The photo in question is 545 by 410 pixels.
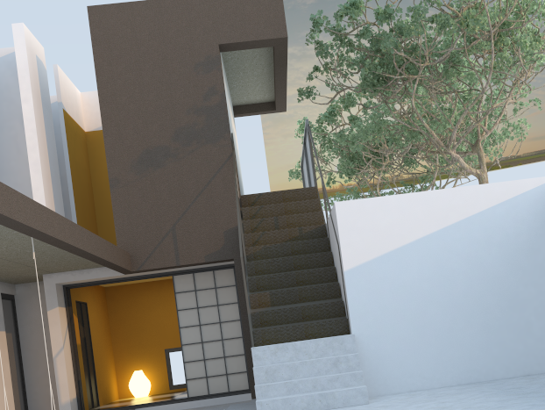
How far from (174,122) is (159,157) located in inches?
21.3

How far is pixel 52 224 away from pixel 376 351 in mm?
3722

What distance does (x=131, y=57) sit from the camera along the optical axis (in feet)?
37.4

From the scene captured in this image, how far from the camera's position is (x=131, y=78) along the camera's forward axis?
37.3 ft

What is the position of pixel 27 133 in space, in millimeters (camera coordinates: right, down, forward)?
(-3469, -977, 11560)

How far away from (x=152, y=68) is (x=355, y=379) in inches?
222

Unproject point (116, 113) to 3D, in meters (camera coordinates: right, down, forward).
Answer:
(-2.15, -1.24, 11.28)

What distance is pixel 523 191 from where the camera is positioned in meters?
8.86

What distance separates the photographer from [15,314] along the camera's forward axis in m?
11.9

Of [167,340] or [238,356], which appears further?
[167,340]

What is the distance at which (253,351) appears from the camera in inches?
332

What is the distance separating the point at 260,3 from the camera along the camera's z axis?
11.5 m

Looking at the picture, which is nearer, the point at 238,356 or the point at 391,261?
the point at 391,261

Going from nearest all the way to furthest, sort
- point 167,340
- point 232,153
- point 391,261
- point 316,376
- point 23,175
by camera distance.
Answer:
1. point 316,376
2. point 391,261
3. point 232,153
4. point 23,175
5. point 167,340

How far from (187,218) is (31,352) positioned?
331 cm

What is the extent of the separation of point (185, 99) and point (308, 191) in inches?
84.7

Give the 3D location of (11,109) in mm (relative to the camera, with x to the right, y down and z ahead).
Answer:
(-3960, -1418, 12474)

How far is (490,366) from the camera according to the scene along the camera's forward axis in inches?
336

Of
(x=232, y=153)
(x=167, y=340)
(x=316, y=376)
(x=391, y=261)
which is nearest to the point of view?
(x=316, y=376)

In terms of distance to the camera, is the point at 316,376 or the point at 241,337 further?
the point at 241,337

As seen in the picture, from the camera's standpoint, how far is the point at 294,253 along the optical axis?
10.2 meters

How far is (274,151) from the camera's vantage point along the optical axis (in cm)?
2381

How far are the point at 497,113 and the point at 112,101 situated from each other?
9.19 meters
